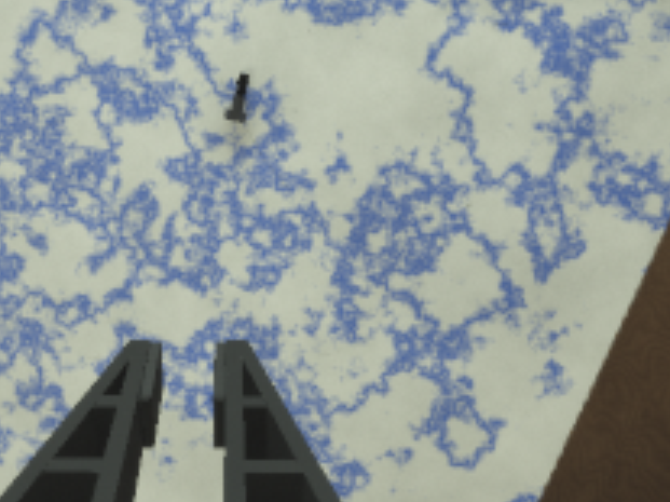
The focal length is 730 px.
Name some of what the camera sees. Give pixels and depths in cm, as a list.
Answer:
- bolt (237,102): 35.3 cm

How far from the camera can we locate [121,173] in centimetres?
35.9

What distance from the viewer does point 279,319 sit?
1.231 ft

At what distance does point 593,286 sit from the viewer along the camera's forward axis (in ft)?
1.269

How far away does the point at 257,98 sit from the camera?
0.361m

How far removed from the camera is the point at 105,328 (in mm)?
368

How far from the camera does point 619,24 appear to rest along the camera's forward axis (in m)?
0.373

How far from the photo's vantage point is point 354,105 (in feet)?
1.201
